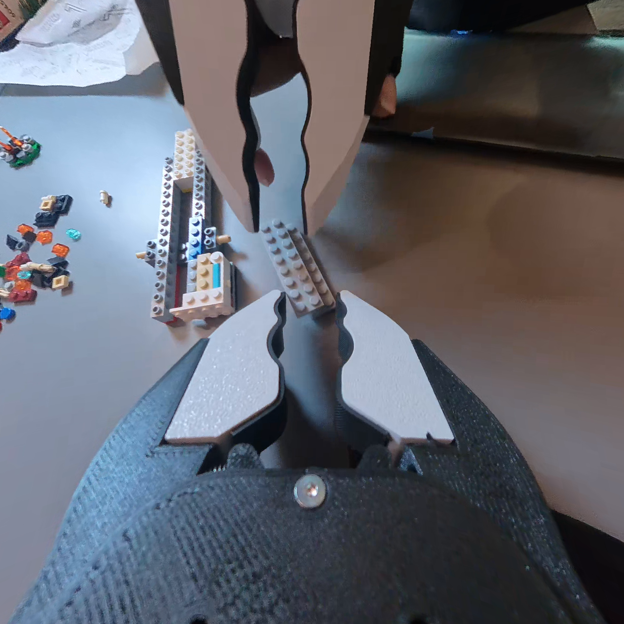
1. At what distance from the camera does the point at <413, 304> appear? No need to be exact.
15 cm.
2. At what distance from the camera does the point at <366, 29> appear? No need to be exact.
9 cm.
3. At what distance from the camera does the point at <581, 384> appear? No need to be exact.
12 cm.
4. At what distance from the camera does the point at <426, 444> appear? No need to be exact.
6 cm.
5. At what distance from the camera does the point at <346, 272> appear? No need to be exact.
16 cm.
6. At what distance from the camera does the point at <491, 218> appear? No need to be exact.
16 cm.
